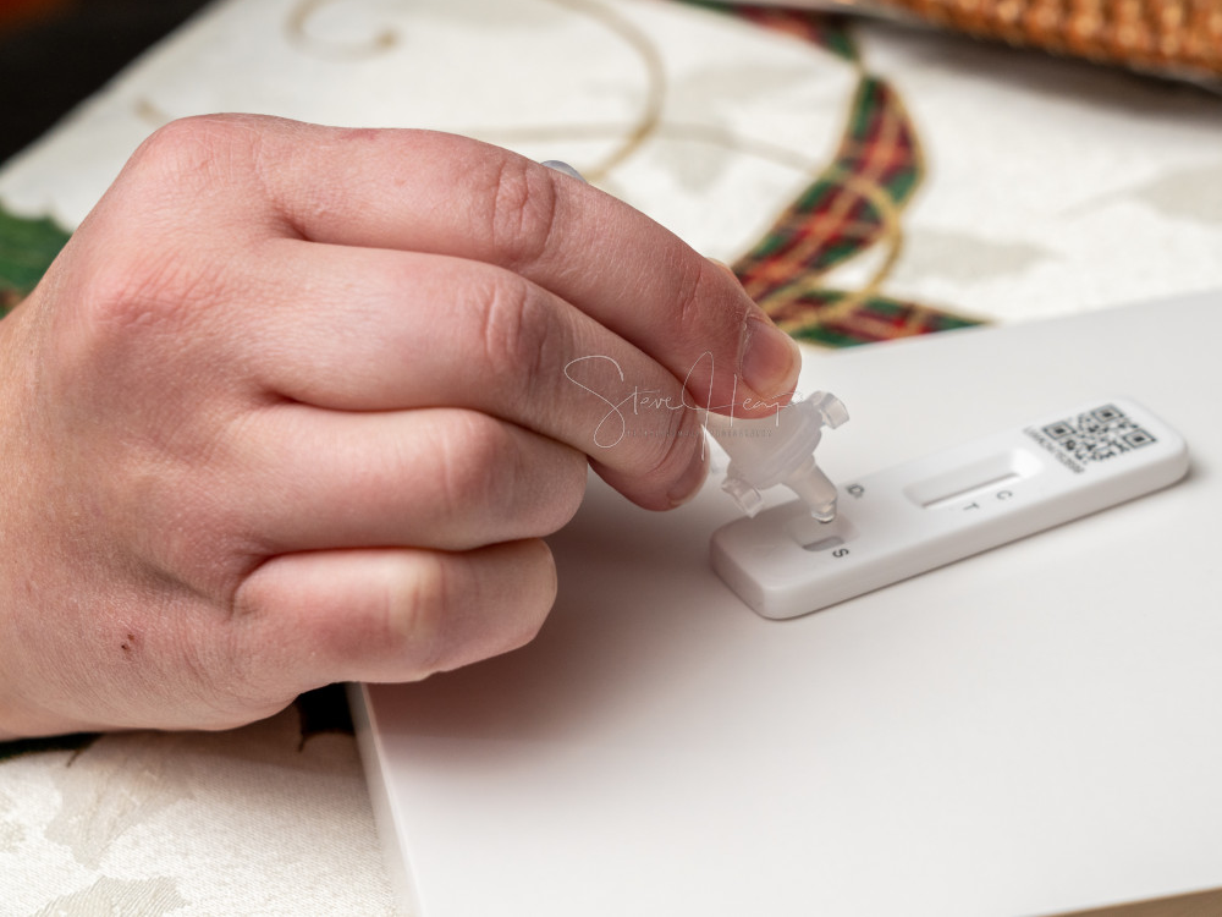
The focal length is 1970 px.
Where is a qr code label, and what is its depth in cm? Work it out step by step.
Pixel: (1097, 434)
Opposite edges: (1046, 435), (1151, 434)
Size in pixels = √((1151 − 1046)² + (435 − 434)²) = 105 px
True size ≈ 1.5 cm
Depth = focal length × true size ÷ size in pixels = 1970 × 1.5 ÷ 105 = 28.1 cm
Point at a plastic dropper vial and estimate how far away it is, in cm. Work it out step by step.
Pixel: (779, 454)
Opposite edges: (730, 460), (848, 418)
Size in pixels = √((848 − 730)² + (460 − 418)²) = 125 px
True size ≈ 1.7 cm
Depth = focal length × true size ÷ size in pixels = 1970 × 1.7 ÷ 125 = 26.8 cm
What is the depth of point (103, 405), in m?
0.236
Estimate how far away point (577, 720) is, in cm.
25.2
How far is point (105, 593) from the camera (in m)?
0.244
